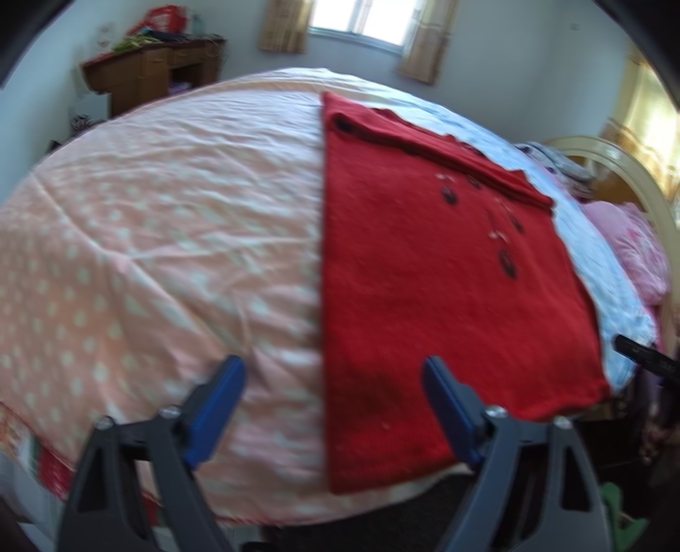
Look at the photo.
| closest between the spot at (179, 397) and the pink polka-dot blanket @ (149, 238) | spot at (179, 397) |
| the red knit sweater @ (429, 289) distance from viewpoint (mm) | 152 |
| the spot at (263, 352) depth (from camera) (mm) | 122 |
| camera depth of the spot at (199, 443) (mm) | 61 |
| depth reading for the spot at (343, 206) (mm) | 179 |
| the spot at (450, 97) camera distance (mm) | 1615 |
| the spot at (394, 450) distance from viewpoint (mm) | 100 |
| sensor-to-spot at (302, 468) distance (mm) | 96 |
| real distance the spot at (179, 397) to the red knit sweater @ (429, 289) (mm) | 150 |
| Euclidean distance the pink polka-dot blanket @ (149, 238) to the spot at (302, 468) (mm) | 155 |
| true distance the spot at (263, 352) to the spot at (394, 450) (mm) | 78 |
